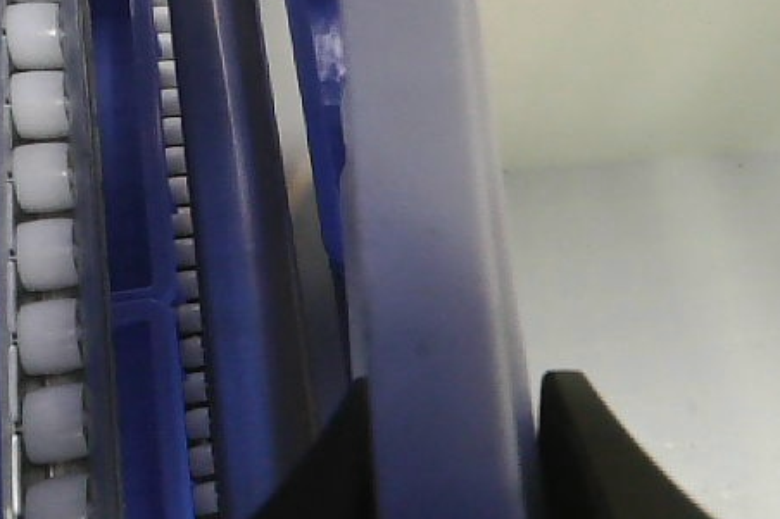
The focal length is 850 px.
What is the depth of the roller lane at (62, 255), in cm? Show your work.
True span: about 4.2 cm
Edges: (2, 257), (102, 254)
Apparent span = sqrt((102 - 2)^2 + (257 - 254)^2) = 100 px
Distance from the camera = focal length * true span / apparent span = 850 * 4.2 / 100 = 35.7 cm
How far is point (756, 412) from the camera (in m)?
0.317
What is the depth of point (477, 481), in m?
0.086
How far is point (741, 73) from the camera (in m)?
0.292
